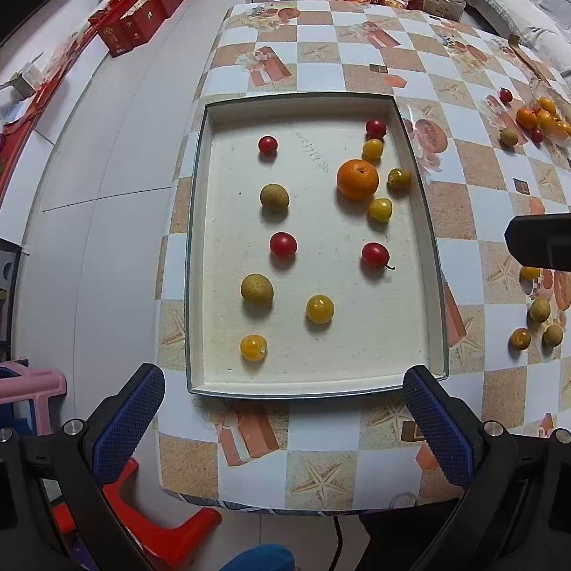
Counting pixel columns from the left edge, does the orange at x=355, y=176 sit in a higher-numbered column than the yellow cherry tomato at x=252, y=344?
Answer: yes
Suppose a robot must pull the shallow white tray at x=386, y=325, not push it, so it ends up further off-centre in the image. Which side of the shallow white tray at x=386, y=325 should the gripper hold, right or left?
Answer: right
If the photo were rotated 90 degrees clockwise, would the orange at x=355, y=176 appear below or above the yellow cherry tomato at x=252, y=344?
Answer: below
In image coordinates where y increases downward, which object has the smaller y value: the yellow cherry tomato at x=252, y=344 or the red cherry tomato at x=283, y=245?
Answer: the red cherry tomato
Viewed upside down, would the tan round fruit at x=257, y=289 look lower in the photo than the orange at x=355, y=176?
Answer: no
